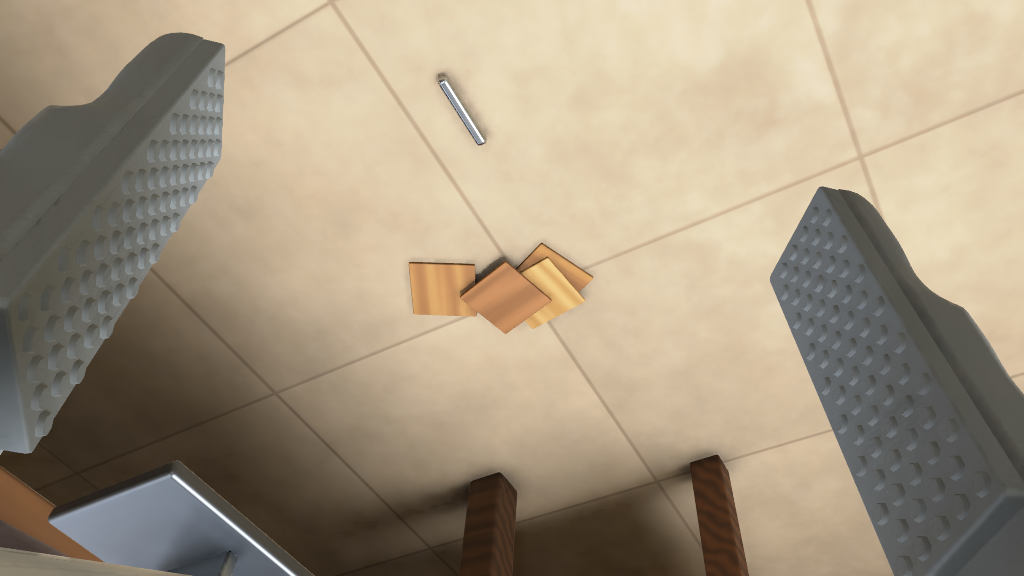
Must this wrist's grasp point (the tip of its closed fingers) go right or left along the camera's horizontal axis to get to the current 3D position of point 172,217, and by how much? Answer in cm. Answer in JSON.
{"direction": "left", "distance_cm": 5.3}

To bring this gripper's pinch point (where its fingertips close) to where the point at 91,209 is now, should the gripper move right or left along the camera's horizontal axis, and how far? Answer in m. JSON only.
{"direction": "left", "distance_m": 0.049}

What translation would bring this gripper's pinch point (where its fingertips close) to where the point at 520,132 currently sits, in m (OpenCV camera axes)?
(0.009, -0.185, 0.924)

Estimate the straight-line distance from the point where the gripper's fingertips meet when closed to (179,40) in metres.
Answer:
0.060

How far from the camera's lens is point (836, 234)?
0.137m

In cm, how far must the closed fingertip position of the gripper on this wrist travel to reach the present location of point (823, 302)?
5.6

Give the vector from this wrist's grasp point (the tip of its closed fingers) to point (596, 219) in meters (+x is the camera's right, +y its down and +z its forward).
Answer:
(0.118, -0.077, 1.001)

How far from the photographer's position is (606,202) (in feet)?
3.700

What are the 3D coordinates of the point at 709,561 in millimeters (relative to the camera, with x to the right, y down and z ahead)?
(315, 436, 1285)

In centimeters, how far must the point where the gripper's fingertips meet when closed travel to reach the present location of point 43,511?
51.9

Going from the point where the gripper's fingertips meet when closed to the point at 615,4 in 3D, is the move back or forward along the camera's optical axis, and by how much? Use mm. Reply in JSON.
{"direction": "forward", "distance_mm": 814}

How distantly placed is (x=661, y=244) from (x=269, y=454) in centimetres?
83.7

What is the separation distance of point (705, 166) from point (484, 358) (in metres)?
0.478

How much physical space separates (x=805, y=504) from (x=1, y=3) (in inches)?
58.74

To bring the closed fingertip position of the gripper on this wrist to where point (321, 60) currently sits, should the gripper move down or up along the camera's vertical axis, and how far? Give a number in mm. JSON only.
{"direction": "up", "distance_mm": 268}

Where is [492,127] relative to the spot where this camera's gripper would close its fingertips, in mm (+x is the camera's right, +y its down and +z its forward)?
(-28, -192, 922)

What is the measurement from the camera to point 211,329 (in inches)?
51.86

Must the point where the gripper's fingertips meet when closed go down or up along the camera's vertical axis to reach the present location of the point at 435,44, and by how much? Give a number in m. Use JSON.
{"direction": "up", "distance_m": 0.282}

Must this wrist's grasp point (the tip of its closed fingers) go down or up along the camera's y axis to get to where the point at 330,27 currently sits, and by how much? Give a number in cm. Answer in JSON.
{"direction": "up", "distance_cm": 30.1}

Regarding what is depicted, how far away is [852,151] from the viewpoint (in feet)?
3.475
